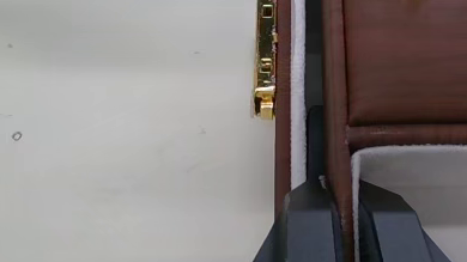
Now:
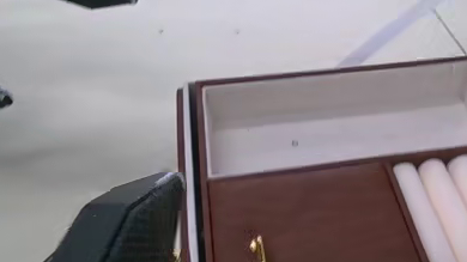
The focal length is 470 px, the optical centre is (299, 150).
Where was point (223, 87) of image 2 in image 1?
out of view
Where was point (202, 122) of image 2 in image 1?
out of view
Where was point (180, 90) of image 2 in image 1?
out of view
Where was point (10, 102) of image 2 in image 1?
out of view
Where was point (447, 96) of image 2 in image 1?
out of view
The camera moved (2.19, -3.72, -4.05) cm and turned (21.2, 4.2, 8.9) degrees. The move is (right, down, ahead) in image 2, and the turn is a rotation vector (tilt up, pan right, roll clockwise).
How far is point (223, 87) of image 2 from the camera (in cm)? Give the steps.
Same point in image 1: out of view, so can't triangulate
Estimated depth ≈ 23.2 cm
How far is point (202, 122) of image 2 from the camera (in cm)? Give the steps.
Same point in image 1: out of view, so can't triangulate
Estimated depth ≈ 21.6 cm
